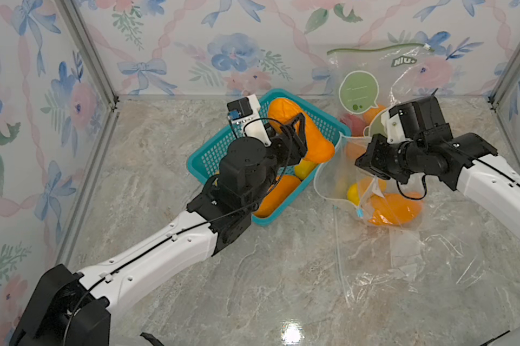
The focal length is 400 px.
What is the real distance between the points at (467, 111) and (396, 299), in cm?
62.6
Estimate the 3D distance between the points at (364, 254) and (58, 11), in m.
0.943
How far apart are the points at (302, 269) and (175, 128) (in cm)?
54.7
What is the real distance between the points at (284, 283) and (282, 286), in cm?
1.0
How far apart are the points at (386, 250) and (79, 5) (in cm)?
96.3
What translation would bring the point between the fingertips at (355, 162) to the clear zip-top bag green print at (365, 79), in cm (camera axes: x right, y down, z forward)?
4.9, -19.5, 13.5
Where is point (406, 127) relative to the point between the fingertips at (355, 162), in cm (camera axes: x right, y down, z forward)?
5.4, -6.9, -16.3
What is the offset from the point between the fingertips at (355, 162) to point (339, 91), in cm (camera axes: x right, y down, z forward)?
-1.5, -16.4, 13.0
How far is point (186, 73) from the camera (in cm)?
119.8
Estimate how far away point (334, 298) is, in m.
0.864
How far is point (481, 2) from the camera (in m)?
1.023
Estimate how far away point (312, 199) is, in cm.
101.8
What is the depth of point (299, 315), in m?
0.839
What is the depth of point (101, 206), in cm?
101.0
